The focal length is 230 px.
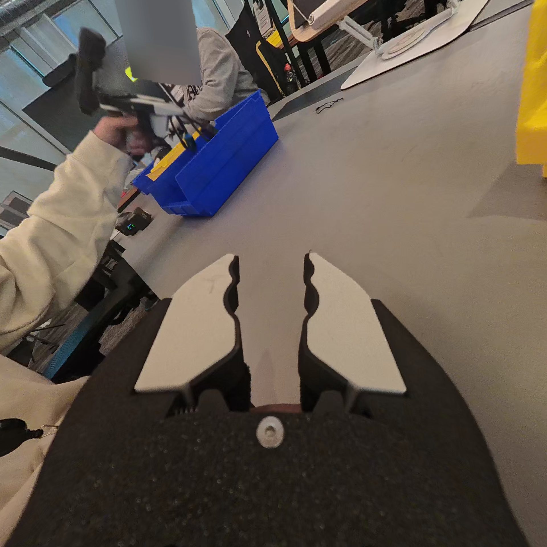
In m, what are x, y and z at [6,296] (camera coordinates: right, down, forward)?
(-0.422, 0.036, 0.363)

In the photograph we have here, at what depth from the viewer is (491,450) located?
0.102m

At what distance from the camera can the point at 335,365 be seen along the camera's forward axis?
6.7 cm

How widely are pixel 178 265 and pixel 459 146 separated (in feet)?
1.415

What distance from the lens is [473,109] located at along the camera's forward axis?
0.783 ft

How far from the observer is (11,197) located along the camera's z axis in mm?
1408

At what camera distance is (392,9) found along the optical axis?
2062mm

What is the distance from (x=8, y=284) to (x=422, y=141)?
0.621 meters

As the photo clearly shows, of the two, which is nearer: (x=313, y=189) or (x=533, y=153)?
(x=533, y=153)

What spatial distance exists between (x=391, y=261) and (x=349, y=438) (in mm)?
165

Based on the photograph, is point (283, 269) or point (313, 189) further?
point (313, 189)

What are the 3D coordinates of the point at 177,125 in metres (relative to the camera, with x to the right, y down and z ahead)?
(-0.223, -0.341, 0.530)

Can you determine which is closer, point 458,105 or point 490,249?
point 490,249

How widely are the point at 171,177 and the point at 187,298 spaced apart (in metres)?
0.614

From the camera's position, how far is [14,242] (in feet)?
1.278

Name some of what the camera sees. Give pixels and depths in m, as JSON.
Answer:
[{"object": "yellow bin", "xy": [532, 103], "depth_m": 0.126}, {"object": "grey table", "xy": [385, 207], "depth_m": 0.225}, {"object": "blue bin", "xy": [225, 165], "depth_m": 0.476}]

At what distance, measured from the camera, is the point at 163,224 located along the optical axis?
27.95 inches

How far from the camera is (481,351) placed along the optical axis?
0.123 m
